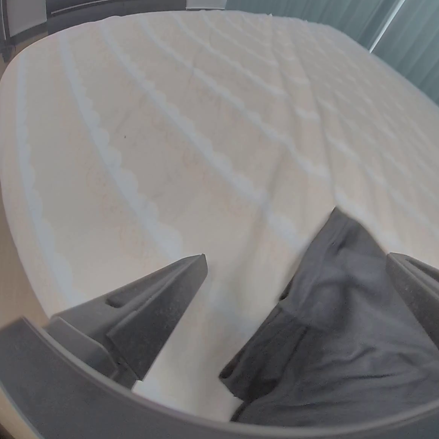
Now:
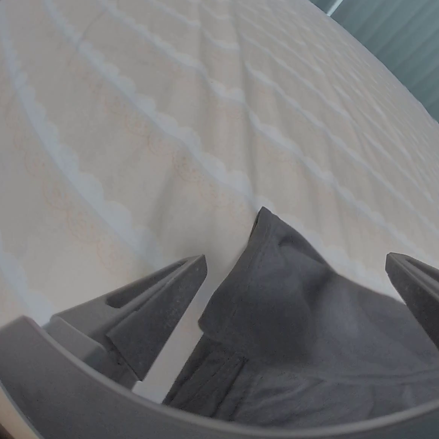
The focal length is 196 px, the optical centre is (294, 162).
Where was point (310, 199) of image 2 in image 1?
[370, 194]
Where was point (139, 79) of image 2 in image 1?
[245, 99]
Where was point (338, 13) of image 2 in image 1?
[379, 49]
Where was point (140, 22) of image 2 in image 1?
[233, 58]
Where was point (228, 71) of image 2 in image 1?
[305, 100]
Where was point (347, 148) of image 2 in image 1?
[396, 162]
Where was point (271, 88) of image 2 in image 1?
[336, 114]
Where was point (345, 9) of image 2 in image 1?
[386, 45]
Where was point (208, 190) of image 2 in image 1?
[301, 176]
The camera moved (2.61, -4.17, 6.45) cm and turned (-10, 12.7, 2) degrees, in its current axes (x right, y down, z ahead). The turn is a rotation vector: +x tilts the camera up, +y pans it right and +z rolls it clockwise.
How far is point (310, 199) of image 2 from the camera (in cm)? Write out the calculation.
Same point in image 1: (370, 194)
Lens distortion: small
With the camera's turn undone = (370, 194) rotated by (10, -12.7, -2) degrees = (323, 157)
Shift in y = 157 - 199 = -42 px
Pixels from centre = 157 - 162 = -5 px
Depth = (focal length * move down - pixels from centre * move ahead) / shift = (196 * (-4.17) - (-5) * 6.45) / (-42) = (-817.32 - (-32.25)) / (-42) = -785.07 / (-42) = 18.7 cm
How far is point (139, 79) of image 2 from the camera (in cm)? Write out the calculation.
Same point in image 1: (245, 99)
Lens distortion: too large to triangulate
Depth: about 14.5 cm
